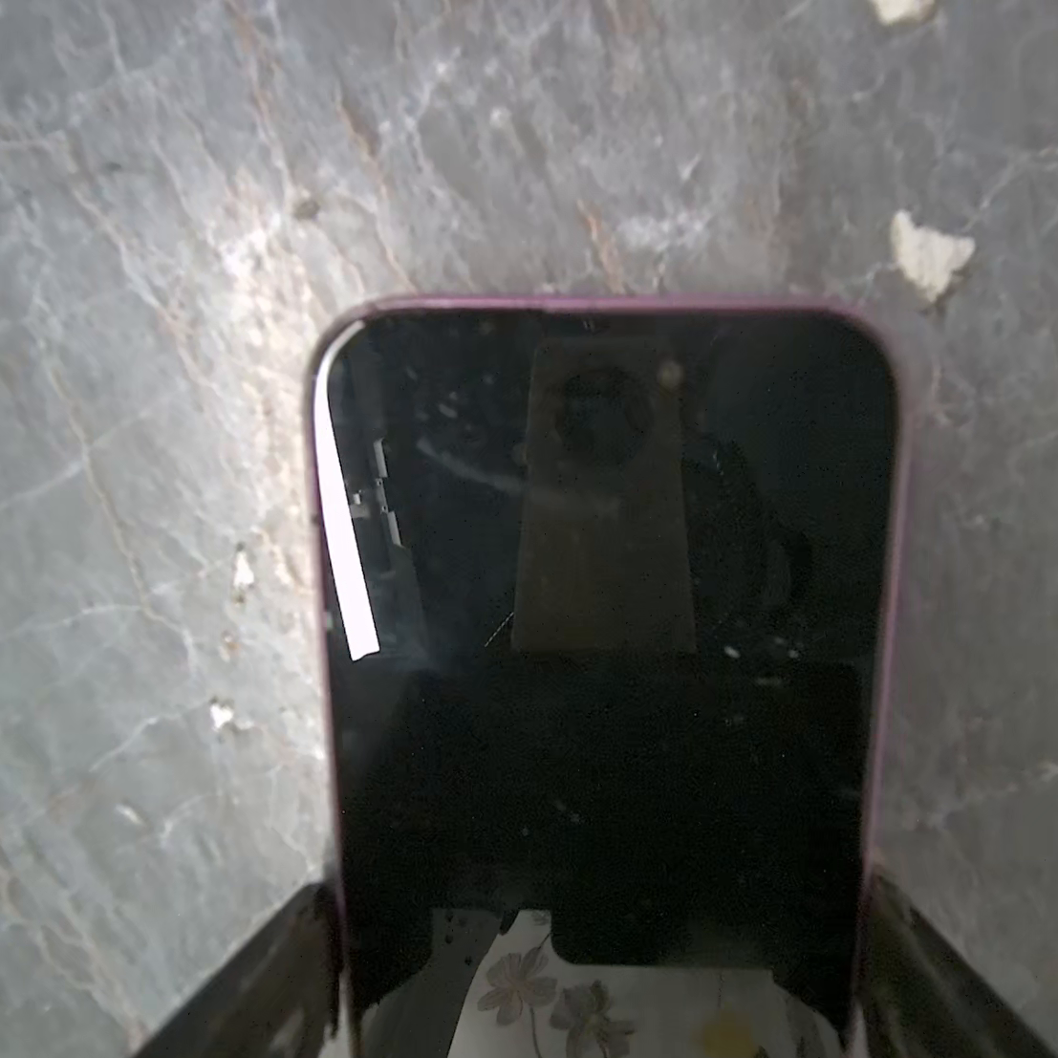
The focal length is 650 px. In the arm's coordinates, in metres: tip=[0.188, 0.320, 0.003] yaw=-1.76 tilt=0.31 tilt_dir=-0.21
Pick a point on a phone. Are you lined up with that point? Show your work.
Phone: at (611, 484)
Where the gripper would land: (581, 920)
Error right in the image ≈ 0.004 m
Error up in the image ≈ 0.060 m
Image right, in the arm's axes = (cos(yaw), sin(yaw)) = (cos(-1.76), sin(-1.76)) = (-0.188, -0.982)
Image up, in the arm's axes = (-sin(yaw), cos(yaw)) = (0.982, -0.188)
Move = error right × image right + error up × image up = 0.004 × (-0.188, -0.982) + 0.060 × (0.982, -0.188) = (0.058, -0.015) m
New position = tip + move = (0.188, 0.320) + (0.058, -0.015) = (0.246, 0.305) m
Distance to move = √(0.058² + (-0.015)²) = 0.060 m
Lined up (within 0.02 m)? 0.060 ≥ 0.02, so no
